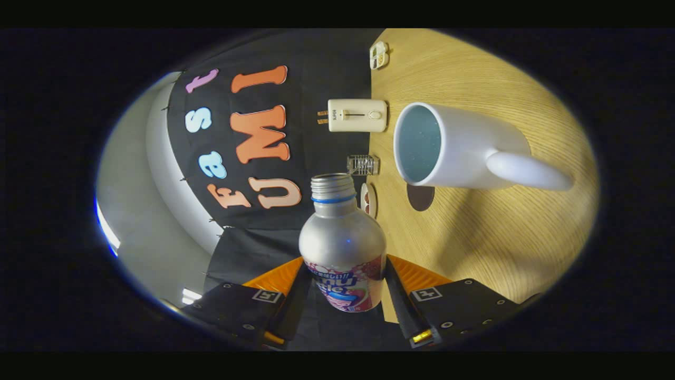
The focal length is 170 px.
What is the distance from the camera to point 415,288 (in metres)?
0.082

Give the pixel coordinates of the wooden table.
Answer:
[490,243]

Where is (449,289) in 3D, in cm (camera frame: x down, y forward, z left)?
(5.8, 6.7, -5.9)

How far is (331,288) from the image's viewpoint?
0.112 meters

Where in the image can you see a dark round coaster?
[420,197]

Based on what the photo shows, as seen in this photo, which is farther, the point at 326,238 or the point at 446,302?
the point at 326,238

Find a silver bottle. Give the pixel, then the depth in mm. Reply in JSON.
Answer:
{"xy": [343, 243], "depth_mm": 102}

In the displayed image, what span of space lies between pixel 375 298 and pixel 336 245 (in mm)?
84

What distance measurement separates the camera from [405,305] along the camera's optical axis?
69 mm

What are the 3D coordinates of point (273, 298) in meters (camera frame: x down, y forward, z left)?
(0.060, 0.070, 0.035)

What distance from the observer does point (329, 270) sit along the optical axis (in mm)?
103

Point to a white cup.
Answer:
[464, 145]

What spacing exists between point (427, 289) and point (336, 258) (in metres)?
0.059

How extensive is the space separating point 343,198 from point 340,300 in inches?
3.78

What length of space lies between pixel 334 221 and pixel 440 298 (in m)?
0.082

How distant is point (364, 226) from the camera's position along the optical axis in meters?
0.110

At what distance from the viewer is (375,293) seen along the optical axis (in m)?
0.126

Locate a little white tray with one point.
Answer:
(378, 55)

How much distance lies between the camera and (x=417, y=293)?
0.071m

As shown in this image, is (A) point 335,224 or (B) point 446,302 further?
(A) point 335,224

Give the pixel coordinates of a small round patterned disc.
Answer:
(369,199)

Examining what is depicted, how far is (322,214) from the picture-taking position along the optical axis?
110 mm
